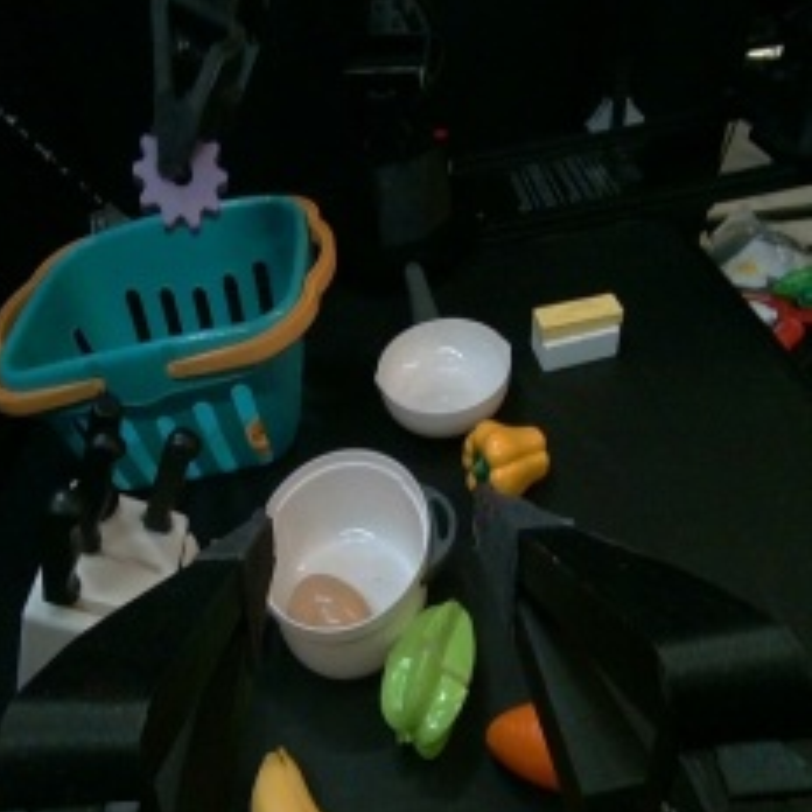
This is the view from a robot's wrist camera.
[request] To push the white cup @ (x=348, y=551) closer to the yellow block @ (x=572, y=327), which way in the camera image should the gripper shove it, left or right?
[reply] Right.
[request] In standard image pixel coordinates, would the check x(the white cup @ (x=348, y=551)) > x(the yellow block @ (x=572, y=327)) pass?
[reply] No.
